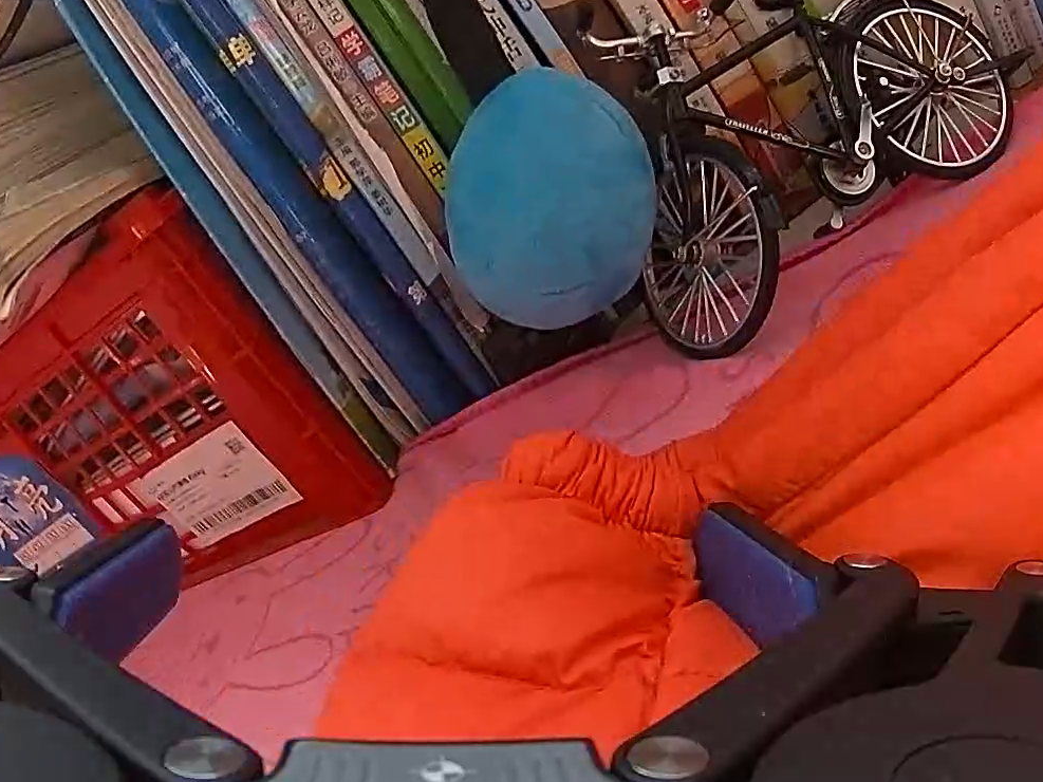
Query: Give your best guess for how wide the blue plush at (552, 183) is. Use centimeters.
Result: Around 6.1 centimeters, I'd say.
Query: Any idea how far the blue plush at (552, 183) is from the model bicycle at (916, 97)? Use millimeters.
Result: Best guess: 125 millimeters.
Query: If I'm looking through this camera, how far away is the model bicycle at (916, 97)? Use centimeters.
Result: The model bicycle at (916, 97) sits about 21.0 centimeters away.
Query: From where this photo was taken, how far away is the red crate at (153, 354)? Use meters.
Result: Depth: 0.272 meters.
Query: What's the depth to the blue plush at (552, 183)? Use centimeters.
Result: Around 21.5 centimeters.
